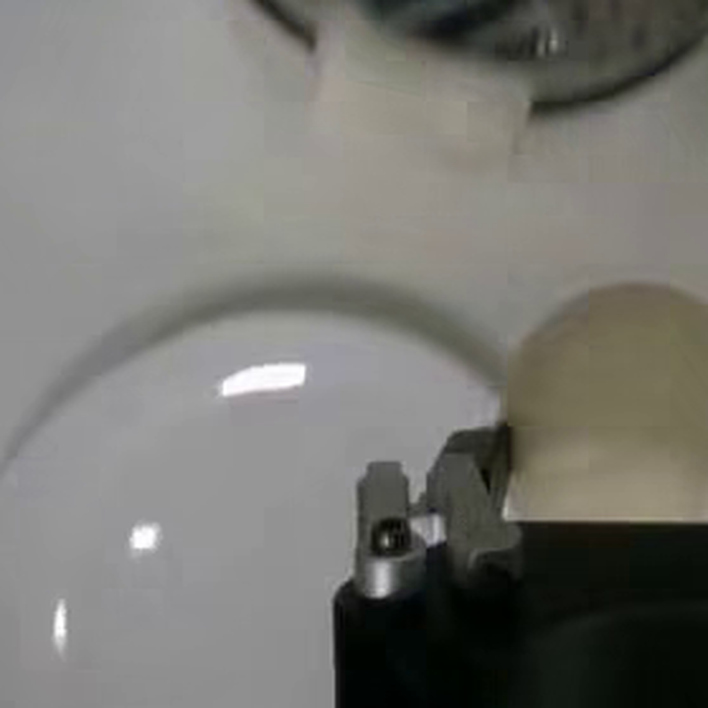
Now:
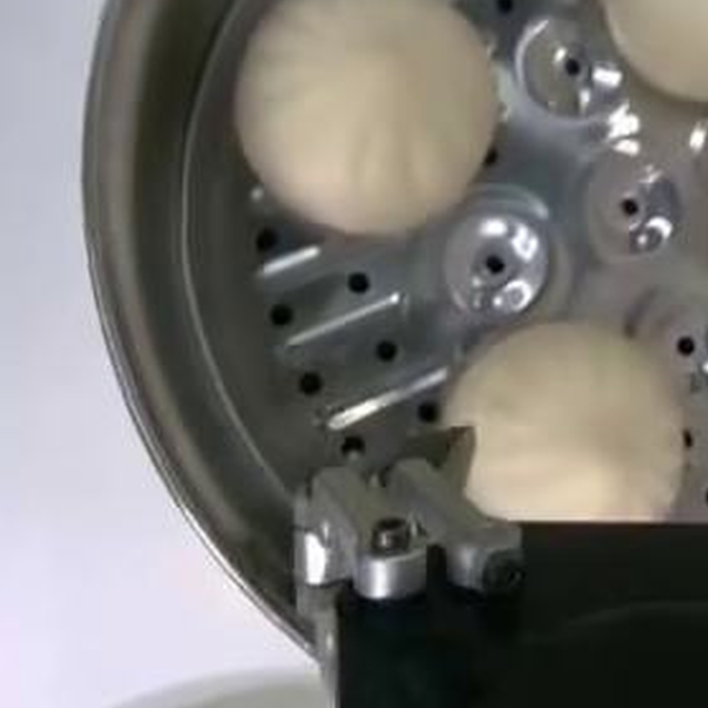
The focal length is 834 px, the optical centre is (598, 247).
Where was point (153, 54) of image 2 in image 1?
out of view
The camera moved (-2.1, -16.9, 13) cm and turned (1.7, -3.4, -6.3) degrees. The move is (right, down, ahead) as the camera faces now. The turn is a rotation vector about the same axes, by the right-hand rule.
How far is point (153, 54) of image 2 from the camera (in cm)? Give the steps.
Same point in image 1: out of view, so can't triangulate
Depth by eye ≈ 22.6 cm
